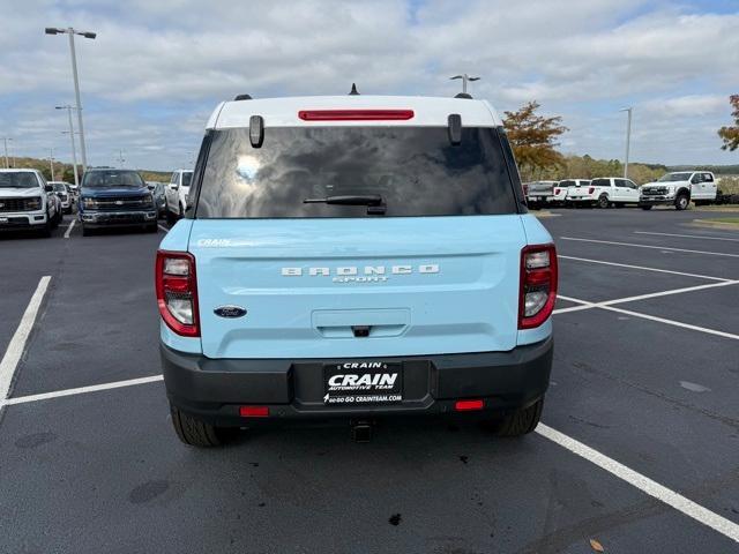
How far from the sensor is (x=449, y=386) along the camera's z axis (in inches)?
104

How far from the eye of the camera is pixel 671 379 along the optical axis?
457cm

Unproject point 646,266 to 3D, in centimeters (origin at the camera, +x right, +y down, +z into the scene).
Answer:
(516, -20, 1052)

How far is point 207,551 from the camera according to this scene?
2.50m

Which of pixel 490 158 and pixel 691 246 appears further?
pixel 691 246

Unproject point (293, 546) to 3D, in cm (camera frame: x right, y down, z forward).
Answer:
(-34, 121, 253)

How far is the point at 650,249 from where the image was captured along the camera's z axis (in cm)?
1300

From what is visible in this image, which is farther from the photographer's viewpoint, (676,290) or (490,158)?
(676,290)

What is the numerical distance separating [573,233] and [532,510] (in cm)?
1576

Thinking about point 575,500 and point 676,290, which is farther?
point 676,290

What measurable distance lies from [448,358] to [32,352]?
14.6ft

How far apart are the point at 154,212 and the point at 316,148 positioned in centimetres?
1537

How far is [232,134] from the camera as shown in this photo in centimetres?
286

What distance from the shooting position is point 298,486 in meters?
3.02

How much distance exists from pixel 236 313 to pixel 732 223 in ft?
70.4

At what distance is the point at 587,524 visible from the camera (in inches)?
105

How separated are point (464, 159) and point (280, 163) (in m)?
0.93

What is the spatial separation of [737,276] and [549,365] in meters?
8.36

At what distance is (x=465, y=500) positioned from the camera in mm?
2869

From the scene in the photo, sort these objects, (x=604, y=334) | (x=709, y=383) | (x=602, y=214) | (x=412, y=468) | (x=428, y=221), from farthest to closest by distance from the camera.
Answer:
(x=602, y=214)
(x=604, y=334)
(x=709, y=383)
(x=412, y=468)
(x=428, y=221)

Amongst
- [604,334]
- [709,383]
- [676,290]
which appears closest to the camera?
[709,383]

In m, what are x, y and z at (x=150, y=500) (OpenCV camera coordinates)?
(-1.12, 1.15, 2.90)

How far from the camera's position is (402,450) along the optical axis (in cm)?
339
